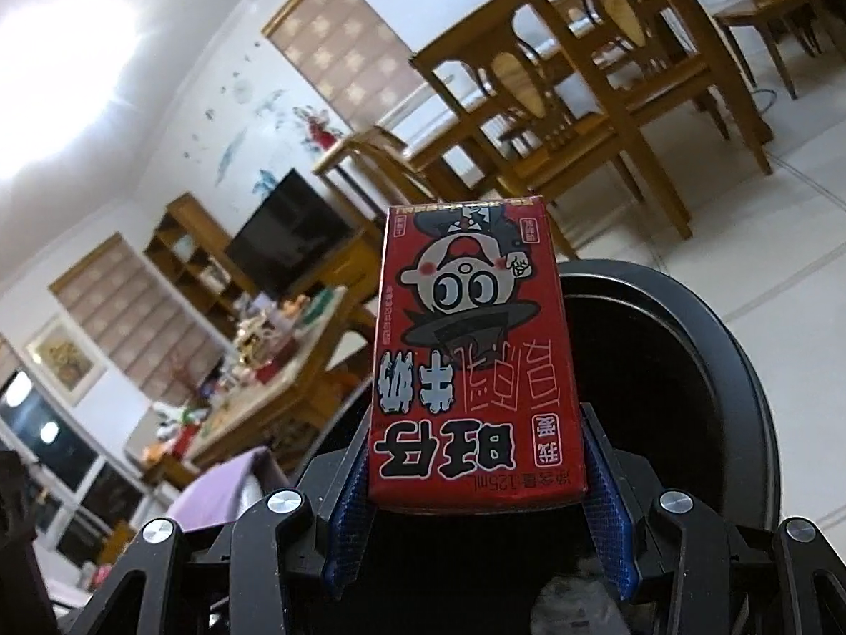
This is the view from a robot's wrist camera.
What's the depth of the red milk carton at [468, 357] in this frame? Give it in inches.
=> 4.2 in
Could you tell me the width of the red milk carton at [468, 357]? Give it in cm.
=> 4.8 cm
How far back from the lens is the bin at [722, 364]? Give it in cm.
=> 13.1 cm
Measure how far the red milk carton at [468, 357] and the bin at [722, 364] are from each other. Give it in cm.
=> 8.7 cm
